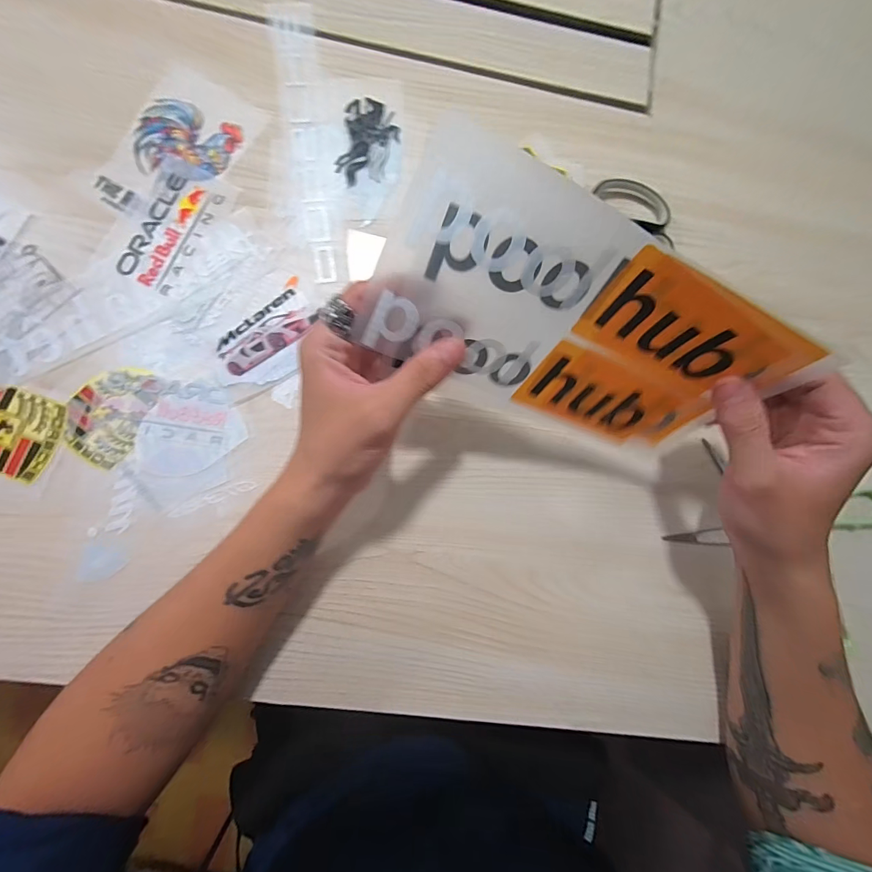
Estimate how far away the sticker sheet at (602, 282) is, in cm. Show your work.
Opposite edges: (421, 157), (826, 359)
True span ≈ 25.0 cm
Span in pixels = √((826 − 421)² + (359 − 157)²) = 453 px
Focal length ≈ 390 px
Depth = focal length × true span ÷ span in pixels = 390 × 25.0 ÷ 453 = 21.5 cm
